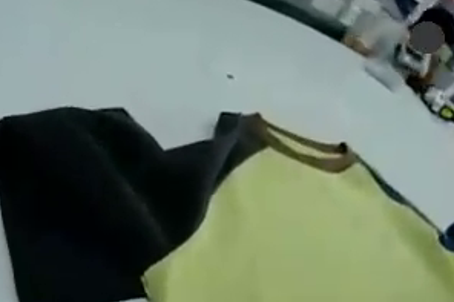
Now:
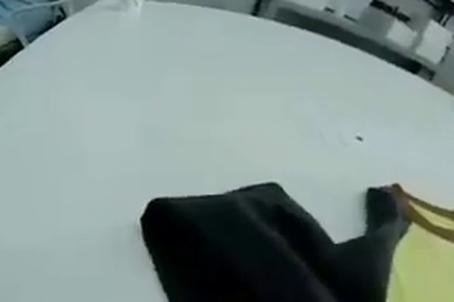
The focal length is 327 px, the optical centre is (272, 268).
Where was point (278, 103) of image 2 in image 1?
[154, 48]
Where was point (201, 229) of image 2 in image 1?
[26, 139]
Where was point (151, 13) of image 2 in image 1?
out of view
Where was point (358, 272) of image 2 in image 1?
[179, 180]
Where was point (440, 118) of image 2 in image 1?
[341, 72]
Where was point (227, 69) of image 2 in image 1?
[116, 21]
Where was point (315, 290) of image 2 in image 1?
[120, 189]
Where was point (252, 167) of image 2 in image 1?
[107, 100]
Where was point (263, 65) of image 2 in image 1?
[153, 17]
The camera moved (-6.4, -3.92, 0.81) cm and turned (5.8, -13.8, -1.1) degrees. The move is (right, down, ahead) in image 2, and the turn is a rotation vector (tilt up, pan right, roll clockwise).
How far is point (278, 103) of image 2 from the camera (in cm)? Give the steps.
Same point in image 1: (154, 48)
Lens distortion: too large to triangulate
Depth by eye: about 35.5 cm
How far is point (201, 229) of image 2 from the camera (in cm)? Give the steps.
Same point in image 1: (26, 139)
Lens distortion: too large to triangulate
Depth by eye: about 16.1 cm
